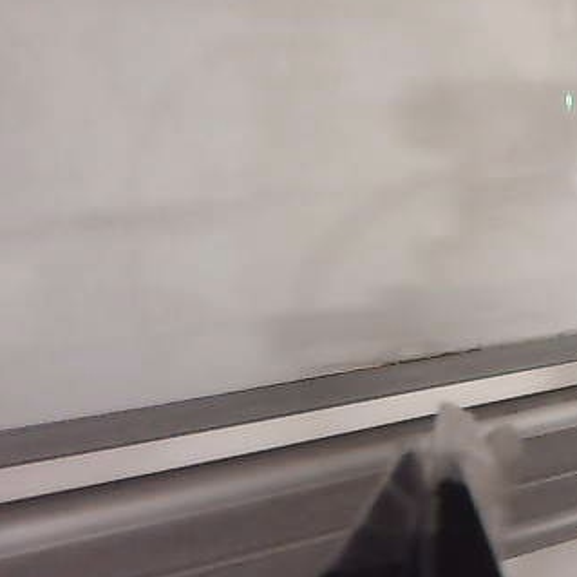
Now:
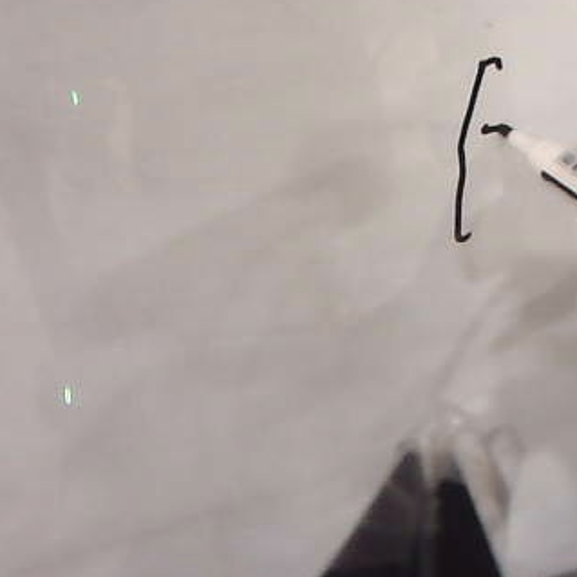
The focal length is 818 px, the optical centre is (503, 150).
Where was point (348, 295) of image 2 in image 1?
out of view
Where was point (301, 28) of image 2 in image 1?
out of view
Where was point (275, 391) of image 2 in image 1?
[194, 82]
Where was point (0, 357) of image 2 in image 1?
out of view
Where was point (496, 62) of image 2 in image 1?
out of view
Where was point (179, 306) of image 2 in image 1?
out of view
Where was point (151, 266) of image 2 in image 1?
out of view
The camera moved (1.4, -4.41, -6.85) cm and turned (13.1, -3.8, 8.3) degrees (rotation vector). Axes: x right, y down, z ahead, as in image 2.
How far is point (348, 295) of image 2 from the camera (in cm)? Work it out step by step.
Match in image 1: out of view, so can't triangulate
Estimated depth ≈ 31.9 cm
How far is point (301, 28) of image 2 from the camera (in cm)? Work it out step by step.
Match in image 1: out of view, so can't triangulate
Estimated depth ≈ 28.3 cm
